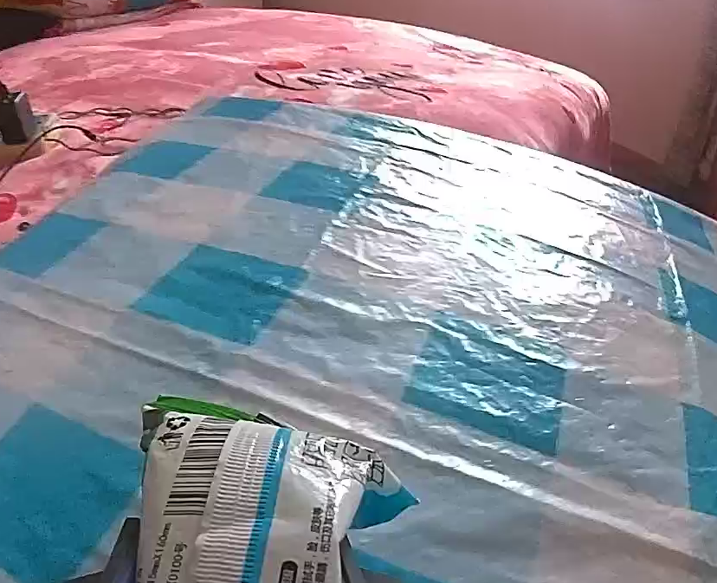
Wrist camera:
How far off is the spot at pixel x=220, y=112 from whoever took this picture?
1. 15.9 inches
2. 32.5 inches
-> 1. 15.9 inches
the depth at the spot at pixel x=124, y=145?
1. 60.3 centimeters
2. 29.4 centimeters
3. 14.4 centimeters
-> 1. 60.3 centimeters
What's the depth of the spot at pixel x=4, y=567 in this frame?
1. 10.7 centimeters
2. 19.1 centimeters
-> 1. 10.7 centimeters
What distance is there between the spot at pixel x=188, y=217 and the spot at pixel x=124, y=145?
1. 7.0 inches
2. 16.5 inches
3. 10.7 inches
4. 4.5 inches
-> 2. 16.5 inches
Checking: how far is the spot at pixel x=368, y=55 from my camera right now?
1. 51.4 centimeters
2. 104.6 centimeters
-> 2. 104.6 centimeters
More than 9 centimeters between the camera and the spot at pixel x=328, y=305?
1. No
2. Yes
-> 2. Yes
